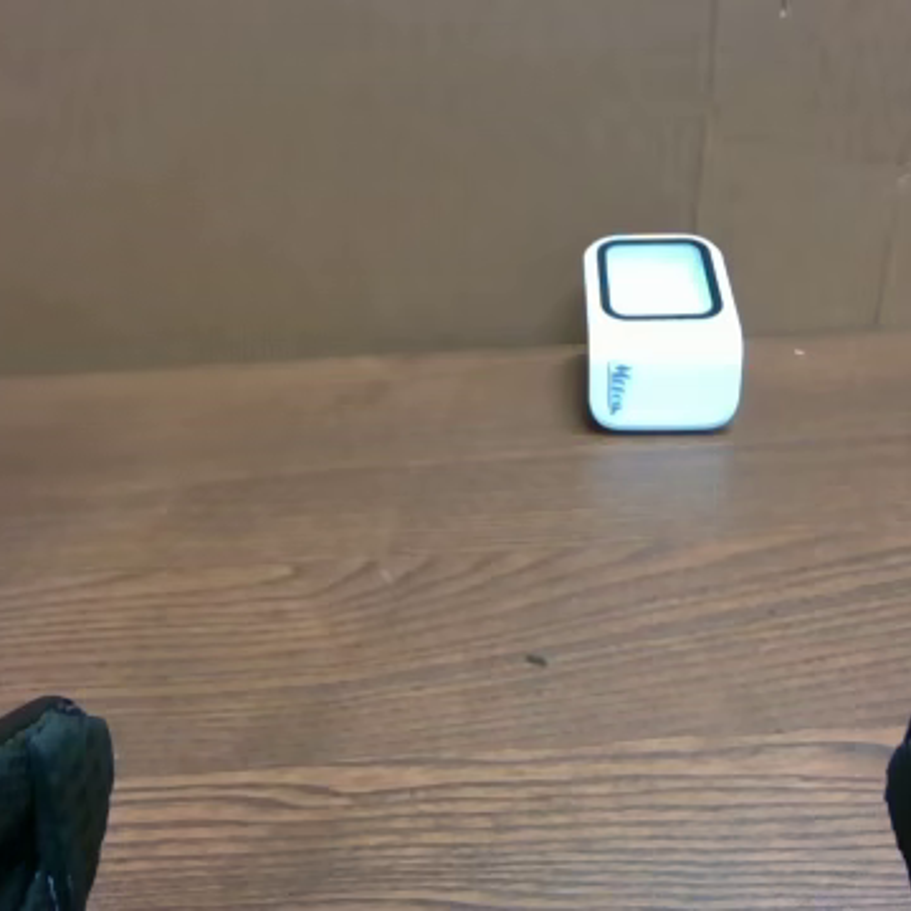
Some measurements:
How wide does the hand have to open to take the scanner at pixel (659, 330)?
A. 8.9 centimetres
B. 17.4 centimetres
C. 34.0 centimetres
A
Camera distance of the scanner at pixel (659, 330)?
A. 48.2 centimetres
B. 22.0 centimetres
A
